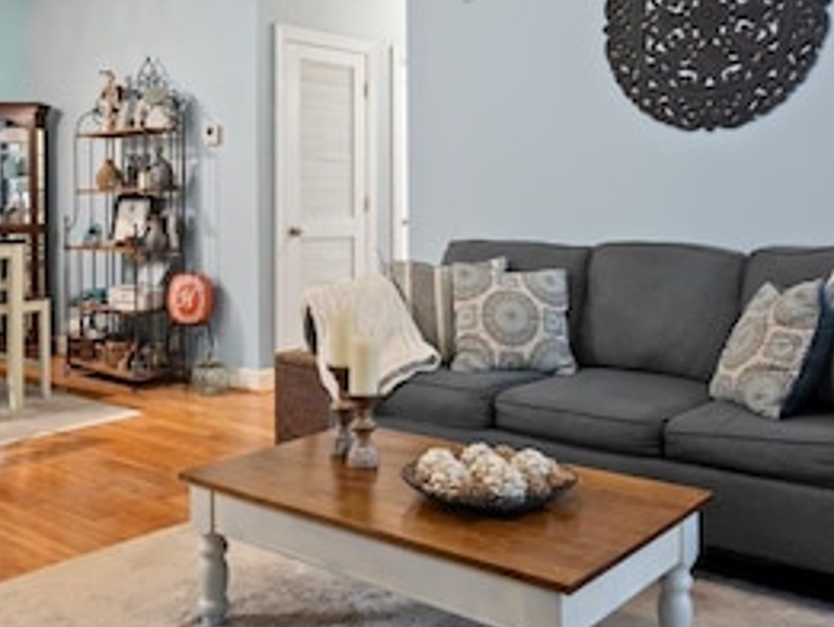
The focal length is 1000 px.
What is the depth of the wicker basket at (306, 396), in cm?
376.8
